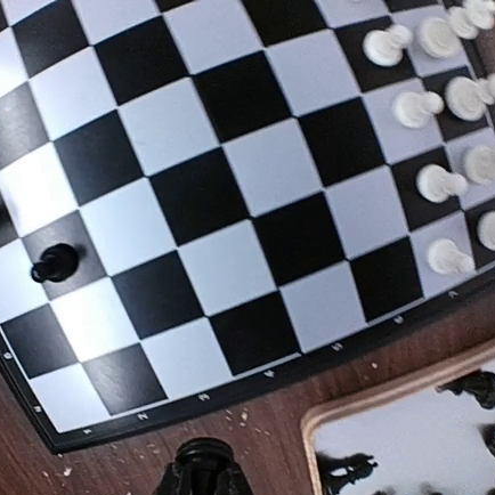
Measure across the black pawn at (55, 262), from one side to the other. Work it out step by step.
Physical size ≈ 1.5 cm
Edges: (55, 245), (55, 282)
Size in the image = 282 - 245 = 37 px
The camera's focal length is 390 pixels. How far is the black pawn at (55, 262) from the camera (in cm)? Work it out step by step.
Depth = focal length * physical size / size in the image = 390 * 1.5 / 37 = 15.8 cm
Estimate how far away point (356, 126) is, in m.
0.143
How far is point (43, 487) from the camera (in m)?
0.211
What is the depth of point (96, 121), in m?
0.147
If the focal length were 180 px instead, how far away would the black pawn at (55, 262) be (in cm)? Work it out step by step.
Depth = focal length * physical size / size in the image = 180 * 1.5 / 37 = 7.3 cm
